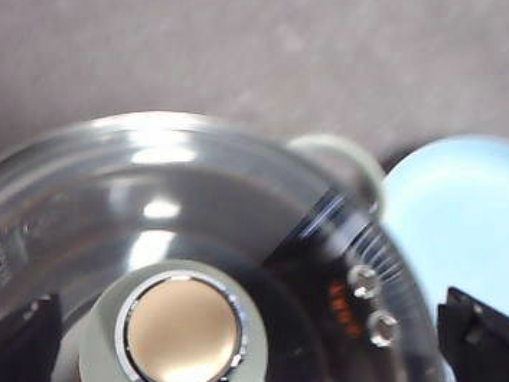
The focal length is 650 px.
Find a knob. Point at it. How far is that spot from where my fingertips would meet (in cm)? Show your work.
Where the fingertips would meet: at (251, 311), depth ≈ 13.3 cm
Knob: at (185, 338), depth ≈ 22.9 cm
Ahead = object depth - fingertip depth = 22.9 - 13.3 = 9.6 cm
Right of the fingertips ≈ -2.3 cm
Down from the fingertips ≈ 2.9 cm
Distance = √(ahead² + right² + down²) = √(9.6² + (-2.3)² + 2.9²) = 10.3 cm
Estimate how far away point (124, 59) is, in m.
0.500
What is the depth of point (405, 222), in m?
0.479
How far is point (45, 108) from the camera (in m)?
0.469
